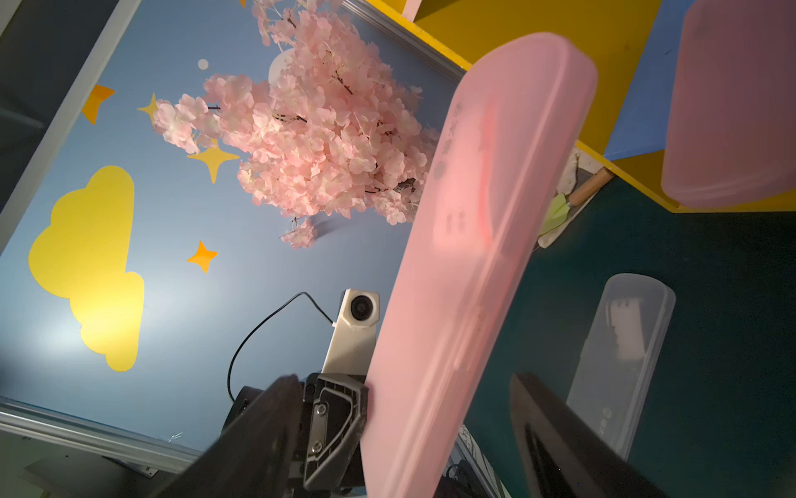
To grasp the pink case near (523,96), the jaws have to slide right.
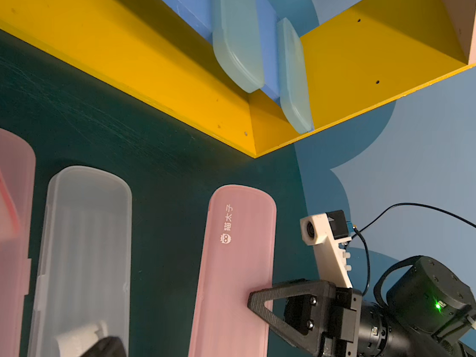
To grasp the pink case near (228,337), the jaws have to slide left.
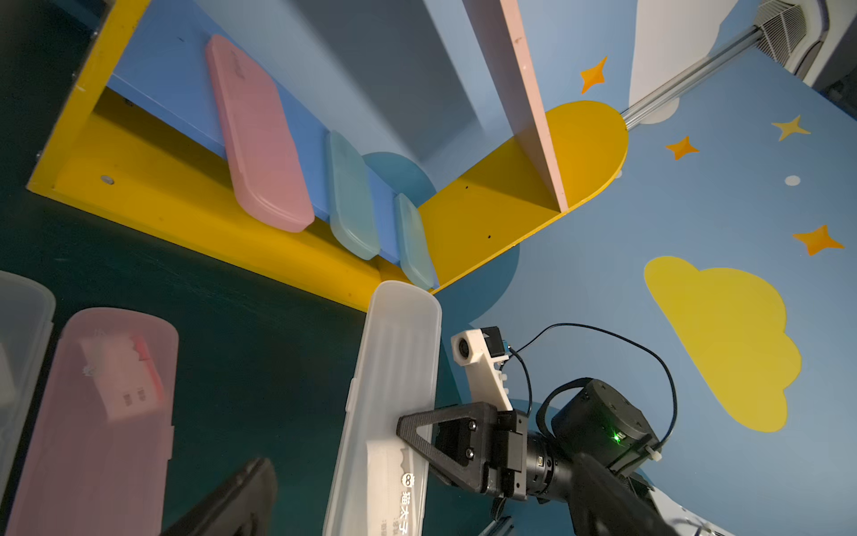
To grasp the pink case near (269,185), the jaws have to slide left.
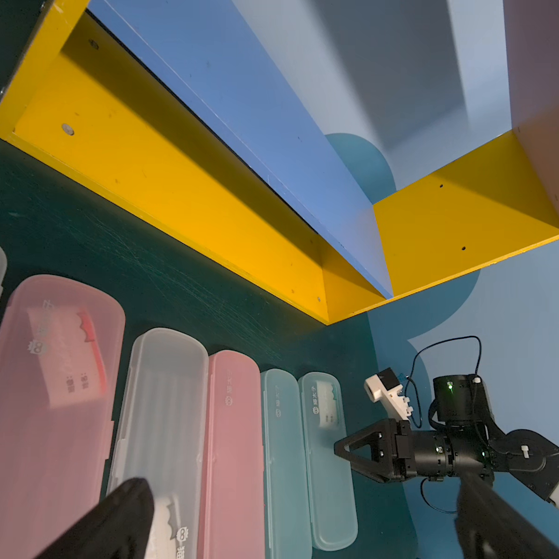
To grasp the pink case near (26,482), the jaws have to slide left.
